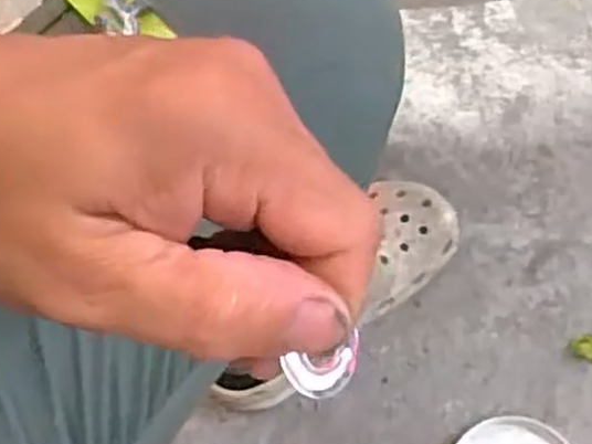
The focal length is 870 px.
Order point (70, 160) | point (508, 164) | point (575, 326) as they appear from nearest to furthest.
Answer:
point (70, 160) < point (575, 326) < point (508, 164)

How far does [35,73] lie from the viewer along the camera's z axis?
182mm

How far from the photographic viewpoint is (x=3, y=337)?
33.3cm

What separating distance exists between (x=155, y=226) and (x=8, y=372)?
0.18m

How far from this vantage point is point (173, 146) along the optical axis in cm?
17.7

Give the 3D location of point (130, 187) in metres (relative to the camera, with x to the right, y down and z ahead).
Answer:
(-0.033, -0.007, 0.176)

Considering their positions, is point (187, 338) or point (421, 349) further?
point (421, 349)

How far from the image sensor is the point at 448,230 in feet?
2.41

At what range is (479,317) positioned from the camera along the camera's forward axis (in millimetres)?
742

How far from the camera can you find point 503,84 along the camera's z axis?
0.84 metres

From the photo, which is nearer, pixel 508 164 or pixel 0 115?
pixel 0 115

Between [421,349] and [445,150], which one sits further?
[445,150]

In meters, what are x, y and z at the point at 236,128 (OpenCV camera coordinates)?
(-0.012, -0.019, 0.179)

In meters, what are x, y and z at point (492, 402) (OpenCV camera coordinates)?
(0.162, 0.149, 0.706)

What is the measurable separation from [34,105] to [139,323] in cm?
4.8

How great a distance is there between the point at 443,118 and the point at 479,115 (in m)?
0.04

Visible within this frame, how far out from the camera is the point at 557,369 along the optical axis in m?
0.71

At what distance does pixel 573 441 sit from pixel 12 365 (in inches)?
19.74

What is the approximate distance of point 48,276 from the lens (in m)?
0.18

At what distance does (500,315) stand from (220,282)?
59.9 cm

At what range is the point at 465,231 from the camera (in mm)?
780

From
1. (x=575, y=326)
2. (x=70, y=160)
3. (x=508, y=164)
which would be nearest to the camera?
(x=70, y=160)
